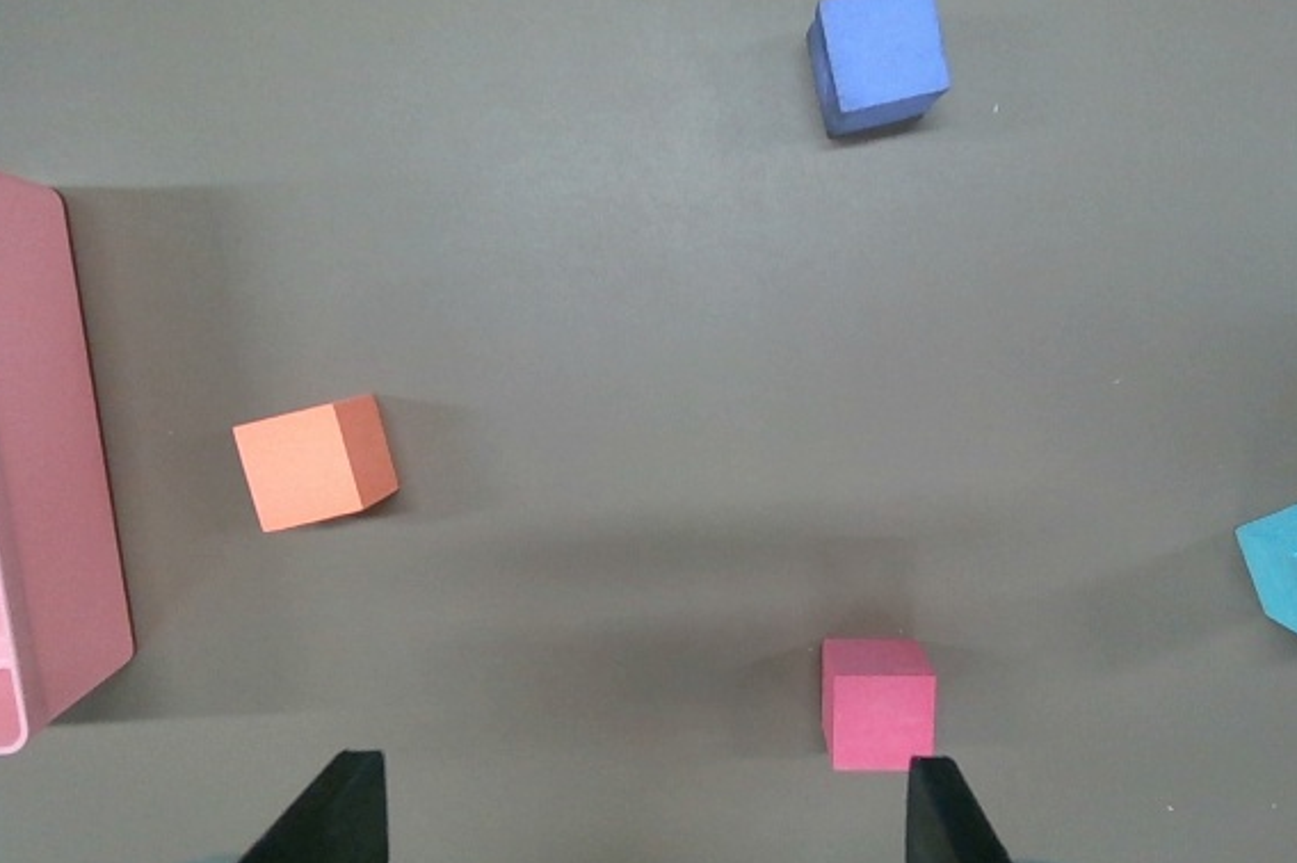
Depth of the orange block located at 316,464 from the viewer in cm? Roughly is fine.
About 49 centimeters.
Can you estimate how wide the red block located at 877,683 actually is in cm? Roughly is fine.
About 6 centimeters.
Is the orange block located at 316,464 small enough across to fit a 20 centimeters opening? (Y/N)
Y.
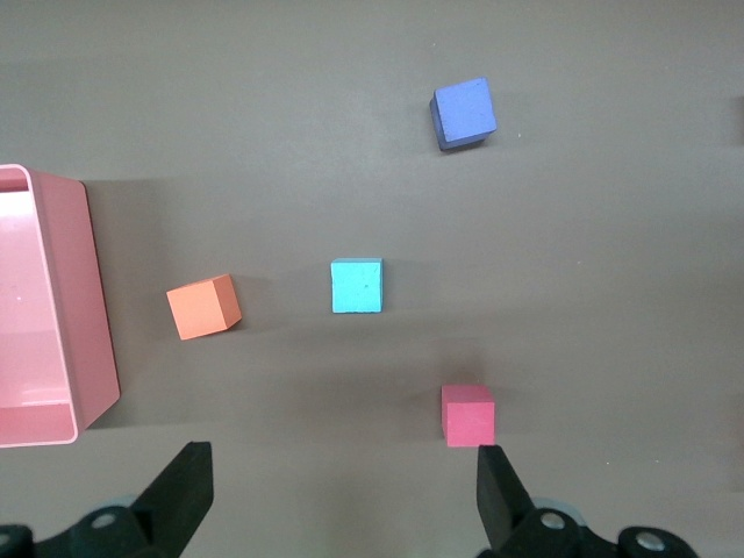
Depth of the resting blue block located at 355,276 from the viewer in cm? Roughly is fine.
About 53 centimeters.
Can you estimate how wide the resting blue block located at 355,276 actually is in cm? Roughly is fine.
About 6 centimeters.
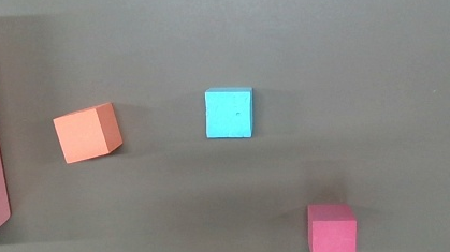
Depth of the red block located at 333,225 from the viewer in cm? Roughly is fine.
About 55 centimeters.
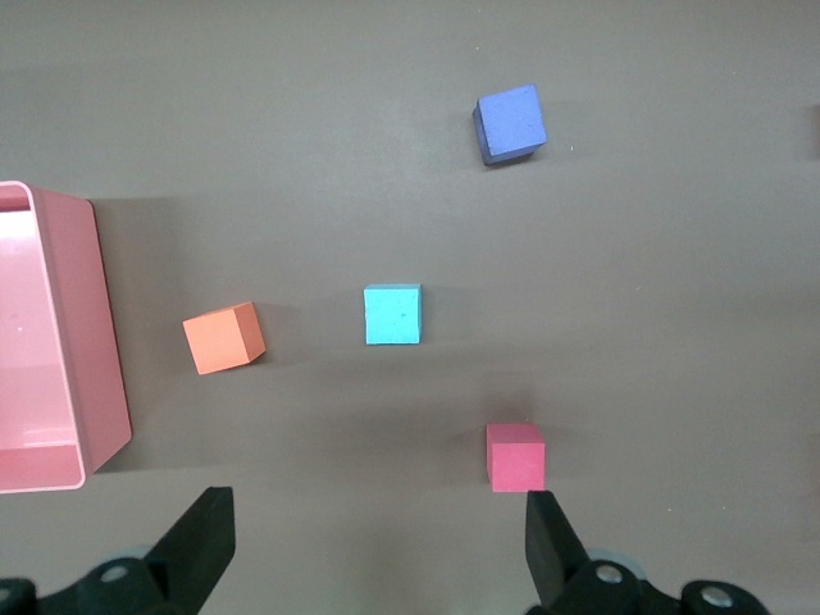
Depth of the orange block located at 226,340 from the viewer in cm? Roughly is fine.
About 54 centimeters.
